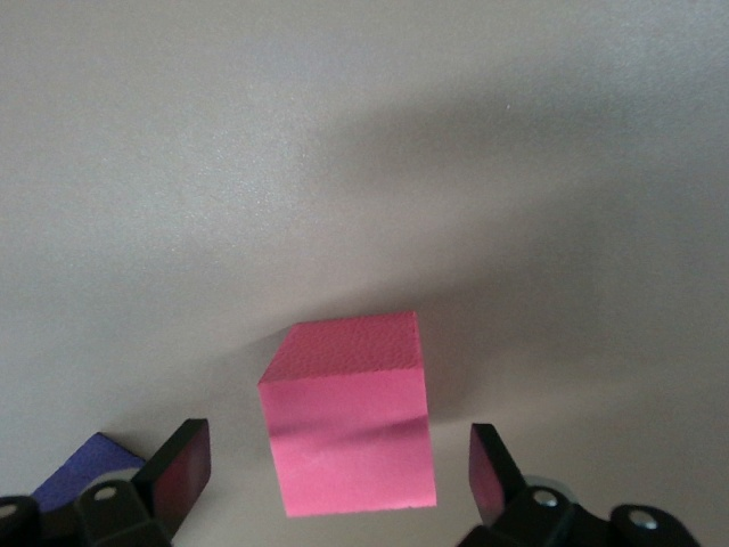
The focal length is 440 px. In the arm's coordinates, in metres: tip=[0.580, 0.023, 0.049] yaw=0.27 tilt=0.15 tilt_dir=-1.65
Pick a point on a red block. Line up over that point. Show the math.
Red block: at (347, 427)
Where the gripper would land: (340, 445)
Error right in the image ≈ 0.003 m
Error up in the image ≈ 0.008 m
Image right, in the arm's axes = (cos(yaw), sin(yaw)) = (cos(0.27), sin(0.27)) = (0.964, 0.267)
Image up, in the arm's axes = (-sin(yaw), cos(yaw)) = (-0.267, 0.964)
Move = error right × image right + error up × image up = 0.003 × (0.964, 0.267) + 0.008 × (-0.267, 0.964) = (0.001, 0.009) m
Target = tip + move = (0.580, 0.023) + (0.001, 0.009) = (0.581, 0.032) m
Length of the move = √(0.001² + 0.009²) = 0.009 m
Lined up before the move (within 0.02 m)? 0.009 < 0.02, so yes
